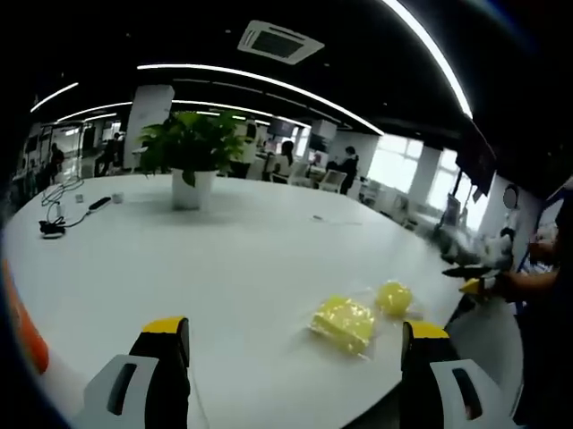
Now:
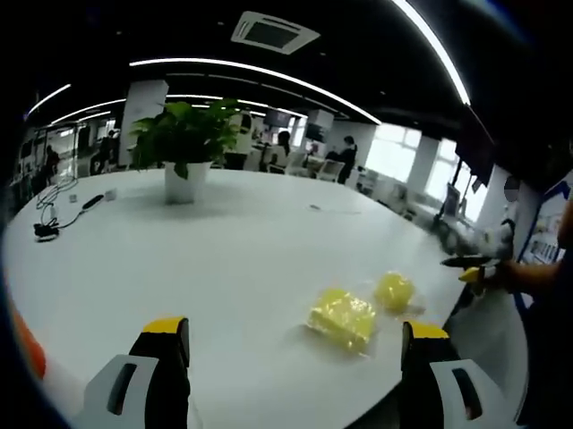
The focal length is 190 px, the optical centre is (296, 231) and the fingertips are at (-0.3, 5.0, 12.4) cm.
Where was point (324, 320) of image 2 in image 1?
[326, 323]
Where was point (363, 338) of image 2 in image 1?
[362, 341]
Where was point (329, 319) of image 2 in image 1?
[331, 323]
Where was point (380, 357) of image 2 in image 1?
[379, 358]
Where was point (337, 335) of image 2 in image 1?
[339, 338]
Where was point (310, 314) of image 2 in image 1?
[312, 318]
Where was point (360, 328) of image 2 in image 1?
[360, 332]
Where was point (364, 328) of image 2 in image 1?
[364, 332]
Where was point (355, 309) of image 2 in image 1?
[356, 315]
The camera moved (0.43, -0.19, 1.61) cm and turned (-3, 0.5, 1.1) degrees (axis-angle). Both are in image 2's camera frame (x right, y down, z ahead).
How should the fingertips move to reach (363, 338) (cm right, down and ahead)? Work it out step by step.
Match in image 1: (362, 341)
Lens distortion: too large to triangulate
Estimated depth: about 20.1 cm
Right of the camera: about 8.4 cm
Down from the camera: about 13.5 cm
Offset = (right, down, depth) - fingertips = (8.4, 13.5, 20.1) - (-0.3, 5.0, 12.4) = (8.7, 8.5, 7.7) cm
Between the fingers? no
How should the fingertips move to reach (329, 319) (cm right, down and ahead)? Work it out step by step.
Match in image 1: (331, 323)
Lens distortion: small
Corrected for the turn = (331, 323) rotated by (3, -0.5, -1.1) degrees = (330, 310)
Shift in y = 310 - 319 = -9 px, too small to triangulate
Estimated depth: about 21.7 cm
Right of the camera: about 4.2 cm
Down from the camera: about 11.0 cm
Offset = (right, down, depth) - fingertips = (4.2, 11.0, 21.7) - (-0.3, 5.0, 12.4) = (4.5, 6.0, 9.3) cm
Between the fingers? no
